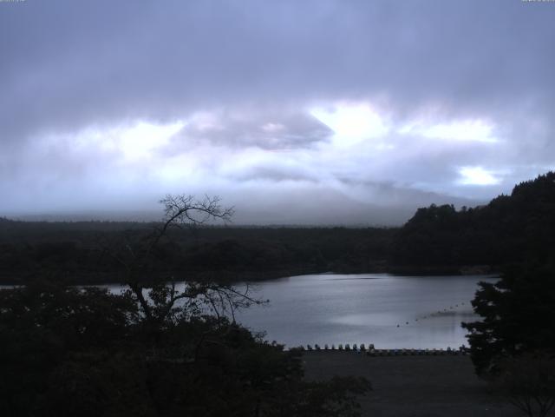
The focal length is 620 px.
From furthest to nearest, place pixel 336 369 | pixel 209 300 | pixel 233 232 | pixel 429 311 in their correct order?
pixel 233 232 > pixel 429 311 > pixel 336 369 > pixel 209 300

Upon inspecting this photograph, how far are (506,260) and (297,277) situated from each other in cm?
2391

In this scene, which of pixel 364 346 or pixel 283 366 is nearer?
pixel 283 366

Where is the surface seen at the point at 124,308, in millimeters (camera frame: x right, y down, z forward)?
(-2328, 1523, 9414)

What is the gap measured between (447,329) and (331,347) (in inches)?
440

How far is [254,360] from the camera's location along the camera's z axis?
1005cm

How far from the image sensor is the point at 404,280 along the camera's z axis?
221ft

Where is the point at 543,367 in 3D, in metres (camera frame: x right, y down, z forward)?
(4.97, 2.96, 11.59)

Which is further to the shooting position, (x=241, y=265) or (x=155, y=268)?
(x=241, y=265)

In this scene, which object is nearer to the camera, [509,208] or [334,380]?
[334,380]

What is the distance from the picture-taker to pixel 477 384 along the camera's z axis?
1862 centimetres

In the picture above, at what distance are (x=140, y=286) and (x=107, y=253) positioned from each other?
0.59m

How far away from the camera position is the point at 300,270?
71750 mm

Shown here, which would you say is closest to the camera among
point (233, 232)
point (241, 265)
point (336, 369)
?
point (336, 369)

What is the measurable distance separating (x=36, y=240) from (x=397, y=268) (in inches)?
1792

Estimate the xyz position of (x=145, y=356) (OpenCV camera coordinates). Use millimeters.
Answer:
(-1494, 1670, 6992)

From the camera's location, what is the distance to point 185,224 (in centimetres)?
783

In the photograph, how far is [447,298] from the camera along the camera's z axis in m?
49.6

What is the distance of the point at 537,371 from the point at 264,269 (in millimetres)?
49515

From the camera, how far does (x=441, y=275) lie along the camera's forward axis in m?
72.6

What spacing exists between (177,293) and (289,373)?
11.0 feet

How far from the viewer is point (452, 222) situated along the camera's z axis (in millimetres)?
79938

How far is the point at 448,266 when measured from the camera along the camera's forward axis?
7562cm
